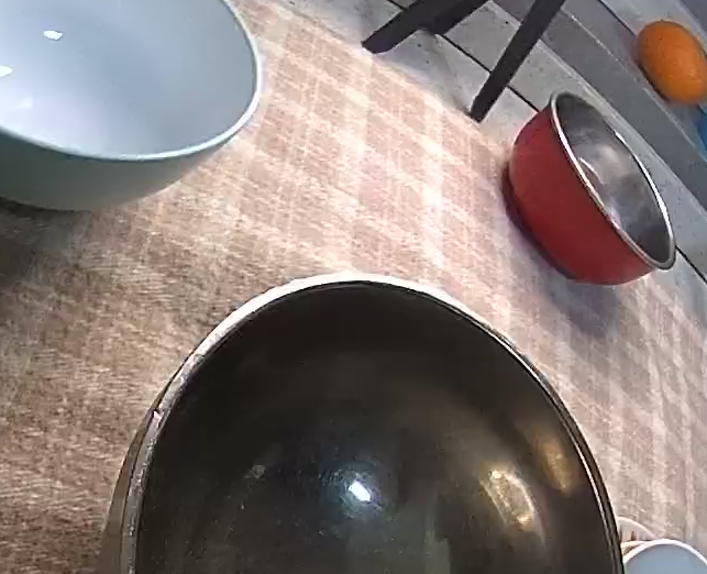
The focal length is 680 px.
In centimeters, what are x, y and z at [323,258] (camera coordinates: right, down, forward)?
(-1.1, -1.0, 25.6)

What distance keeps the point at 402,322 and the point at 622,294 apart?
292 mm

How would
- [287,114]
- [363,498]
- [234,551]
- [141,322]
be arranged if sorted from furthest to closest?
[287,114] > [141,322] > [363,498] > [234,551]

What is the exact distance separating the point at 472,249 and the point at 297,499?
191 mm

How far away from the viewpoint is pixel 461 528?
0.607 feet

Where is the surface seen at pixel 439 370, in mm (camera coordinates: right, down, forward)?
(24, 22, 188)

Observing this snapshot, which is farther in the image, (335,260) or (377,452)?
(335,260)

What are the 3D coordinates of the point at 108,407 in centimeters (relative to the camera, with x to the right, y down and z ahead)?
(-7.2, 3.5, 18.7)

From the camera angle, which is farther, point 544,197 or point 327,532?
point 544,197

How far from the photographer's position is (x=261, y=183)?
26.3 centimetres

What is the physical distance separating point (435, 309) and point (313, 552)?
0.071m

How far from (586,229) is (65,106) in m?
0.250

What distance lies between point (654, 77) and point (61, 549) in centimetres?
56.5

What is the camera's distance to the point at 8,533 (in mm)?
152

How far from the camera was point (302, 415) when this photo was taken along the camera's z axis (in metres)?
0.172

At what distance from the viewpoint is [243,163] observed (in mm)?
263

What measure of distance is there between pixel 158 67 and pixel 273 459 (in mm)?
133

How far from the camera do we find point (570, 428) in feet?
0.620

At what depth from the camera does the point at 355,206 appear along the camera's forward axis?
0.947ft

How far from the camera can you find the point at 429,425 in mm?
189

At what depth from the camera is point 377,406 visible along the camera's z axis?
0.601 feet

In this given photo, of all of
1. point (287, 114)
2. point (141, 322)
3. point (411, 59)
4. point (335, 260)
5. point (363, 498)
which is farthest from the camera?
point (411, 59)

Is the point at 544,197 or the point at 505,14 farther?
the point at 505,14
